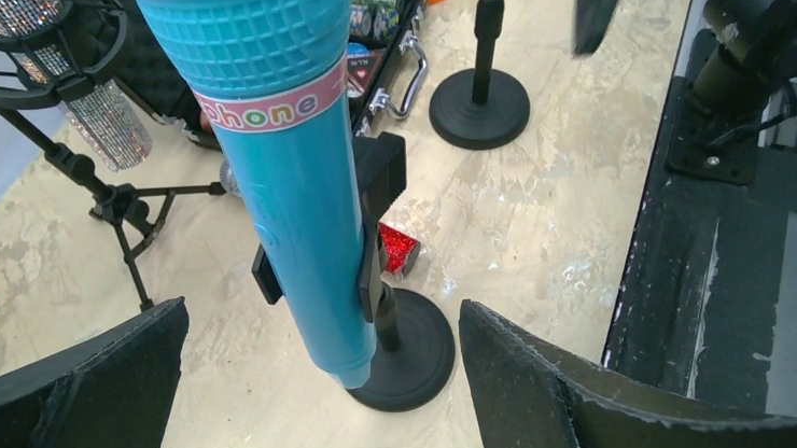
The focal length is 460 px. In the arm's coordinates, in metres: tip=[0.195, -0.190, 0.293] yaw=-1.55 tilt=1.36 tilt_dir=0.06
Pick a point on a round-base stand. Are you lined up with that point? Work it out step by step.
Round-base stand: at (411, 371)
Where the gripper would land if it went straight down: (335, 331)
Gap right in the picture ≈ 0.017 m
Gap up in the picture ≈ 0.043 m, ignoring height (the point only appears below the landing spot because of the viewpoint)
Picture right, in the arm's axes = (cos(yaw), sin(yaw)) = (cos(-1.55), sin(-1.55)) = (0.021, -1.000)
Picture up, in the arm's axes = (-sin(yaw), cos(yaw)) = (1.000, 0.021)
Move = gap right × picture right + gap up × picture up = 0.017 × (0.021, -1.000) + 0.043 × (1.000, 0.021) = (0.043, -0.016) m
New position = tip + move = (0.195, -0.190) + (0.043, -0.016) = (0.238, -0.206) m
Length of the move = √(0.043² + (-0.016)²) = 0.046 m
Lined up (within 0.02 m)? 0.046 ≥ 0.02, so no
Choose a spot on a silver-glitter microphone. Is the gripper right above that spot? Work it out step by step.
Silver-glitter microphone: at (15, 2)
Where the gripper would land if it went straight down: (335, 331)
Gap right in the picture ≈ -0.156 m
Gap up in the picture ≈ 0.162 m
Picture right, in the arm's axes = (cos(yaw), sin(yaw)) = (cos(-1.55), sin(-1.55)) = (0.021, -1.000)
Picture up, in the arm's axes = (-sin(yaw), cos(yaw)) = (1.000, 0.021)
Move = gap right × picture right + gap up × picture up = -0.156 × (0.021, -1.000) + 0.162 × (1.000, 0.021) = (0.159, 0.159) m
New position = tip + move = (0.195, -0.190) + (0.159, 0.159) = (0.354, -0.031) m
Length of the move = √(0.159² + 0.159²) = 0.225 m
Lined up (within 0.02 m)? 0.225 ≥ 0.02, so no
